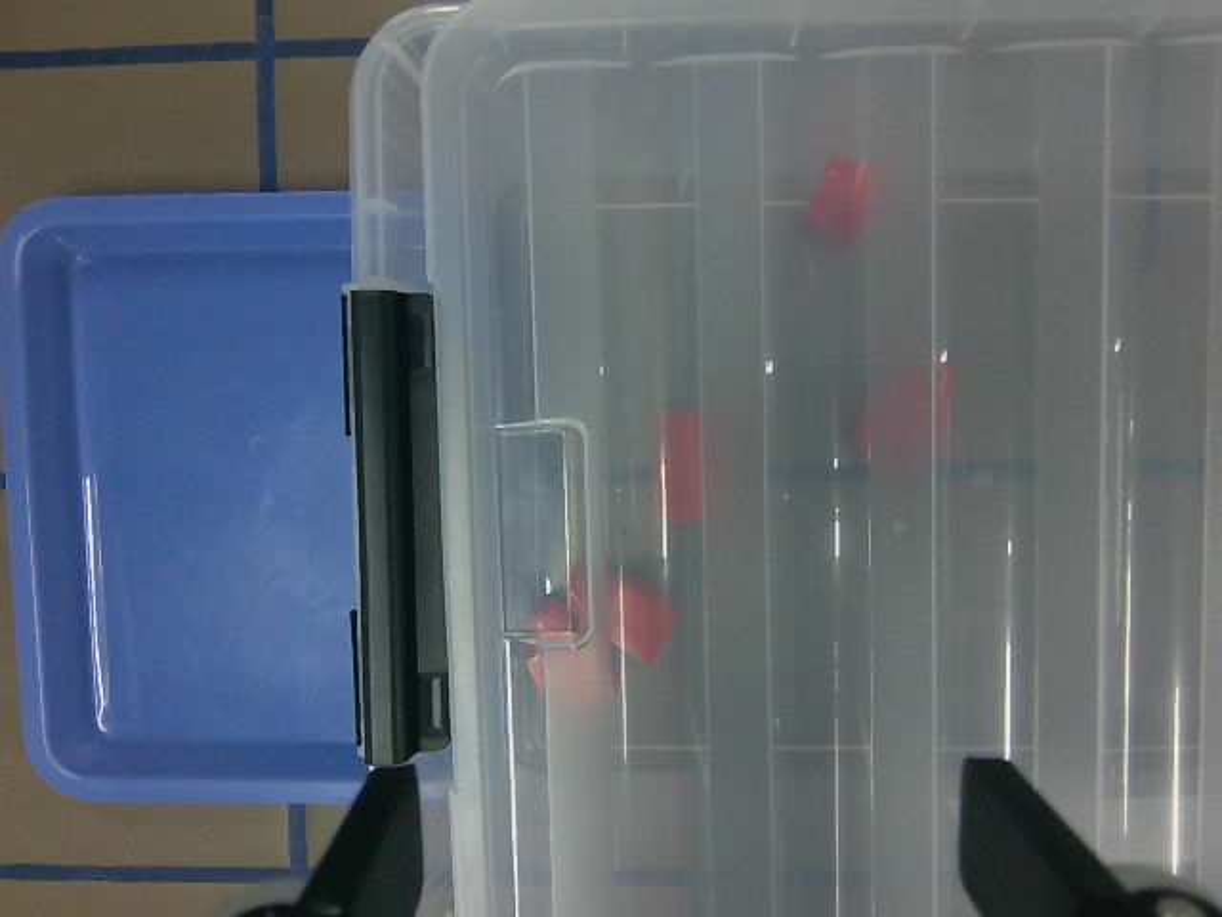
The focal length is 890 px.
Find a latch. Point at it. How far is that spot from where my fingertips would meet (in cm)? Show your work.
Where the fingertips would meet: pixel (684, 779), depth ≈ 16.0 cm
Latch: pixel (390, 516), depth ≈ 32.8 cm
Ahead = object depth − fingertip depth = 32.8 − 16.0 = 16.8 cm
Right of the fingertips ≈ -9.6 cm
Down from the fingertips ≈ -3.7 cm
Straight-line distance = √(ahead² + right² + down²) = √(16.8² + (-9.6)² + (-3.7)²) = 19.7 cm
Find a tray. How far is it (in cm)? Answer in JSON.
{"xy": [189, 497], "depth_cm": 50.5}
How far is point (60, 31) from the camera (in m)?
0.488
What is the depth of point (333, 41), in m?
0.484
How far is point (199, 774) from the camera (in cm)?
50.1
